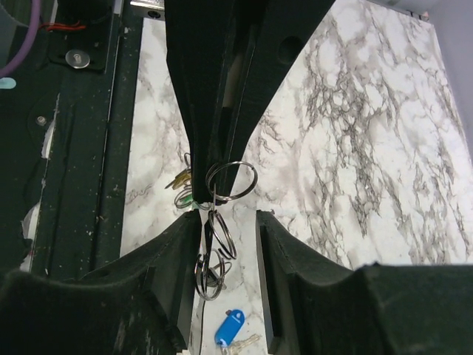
> Approach-axis distance from fingertips to the blue-tagged key at pixel (232, 325), please. Tell me briefly.
Estimated 1.5 cm.
